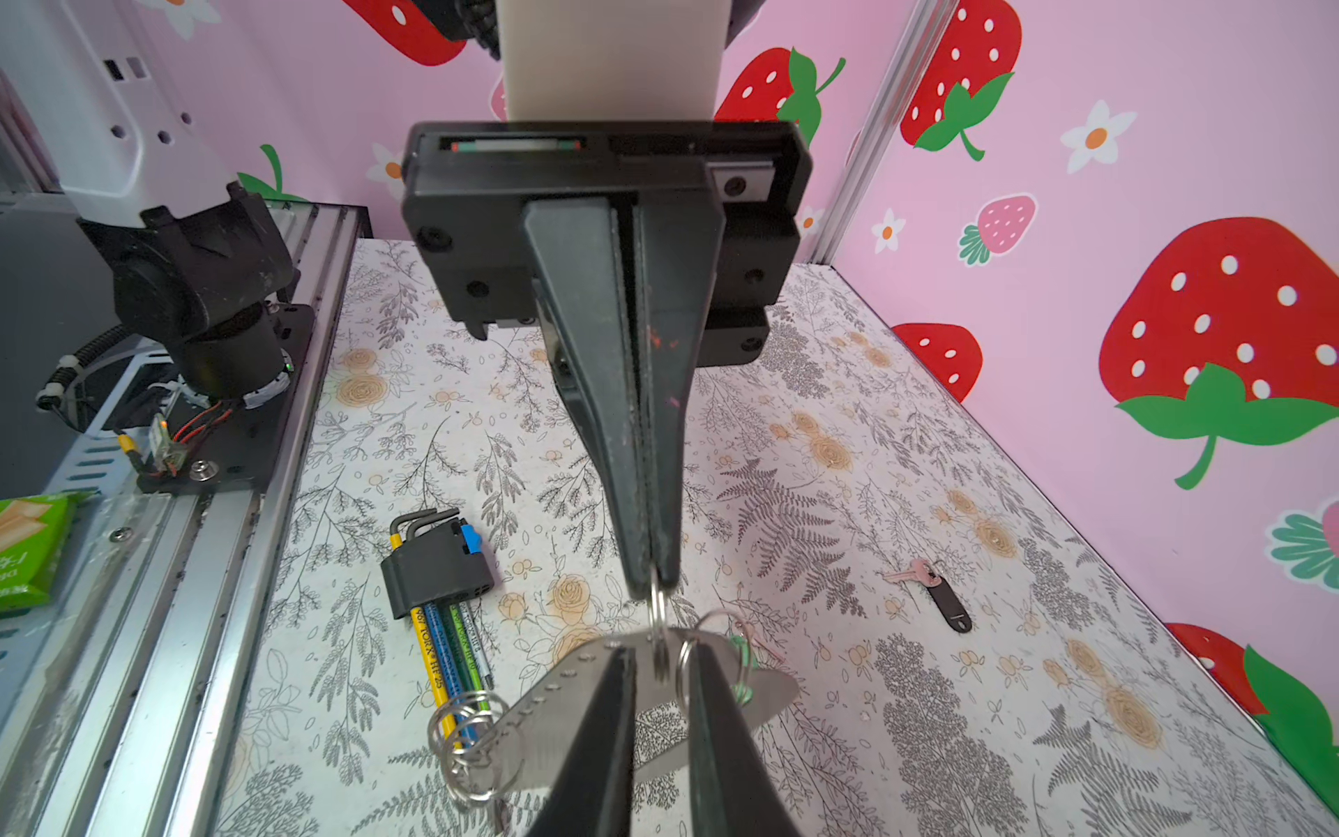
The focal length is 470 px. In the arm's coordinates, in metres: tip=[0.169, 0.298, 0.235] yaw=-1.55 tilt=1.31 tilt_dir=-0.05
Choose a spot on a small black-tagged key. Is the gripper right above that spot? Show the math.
Small black-tagged key: at (952, 606)
Going straight down, the gripper lands: below the picture
Error right in the picture ≈ 0.308 m
Error up in the picture ≈ 0.149 m
Picture right, in the arm's axes = (cos(yaw), sin(yaw)) = (cos(-1.55), sin(-1.55)) = (0.021, -1.000)
Picture up, in the arm's axes = (-sin(yaw), cos(yaw)) = (1.000, 0.021)
Move = error right × picture right + error up × picture up = 0.308 × (0.021, -1.000) + 0.149 × (1.000, 0.021) = (0.155, -0.305) m
New position = tip + move = (0.169, 0.298) + (0.155, -0.305) = (0.324, -0.007) m
Length of the move = √(0.155² + (-0.305)²) = 0.342 m
Lined up (within 0.02 m)? 0.342 ≥ 0.02, so no
